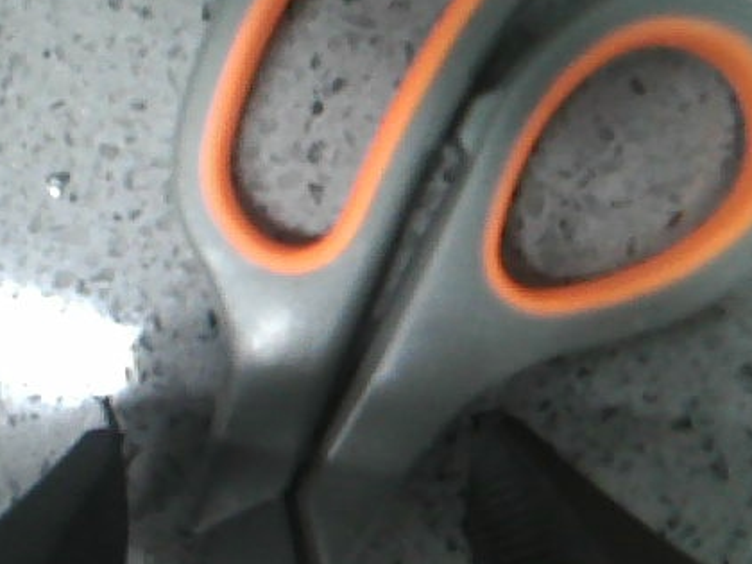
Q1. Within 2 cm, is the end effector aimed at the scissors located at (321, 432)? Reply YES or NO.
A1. YES

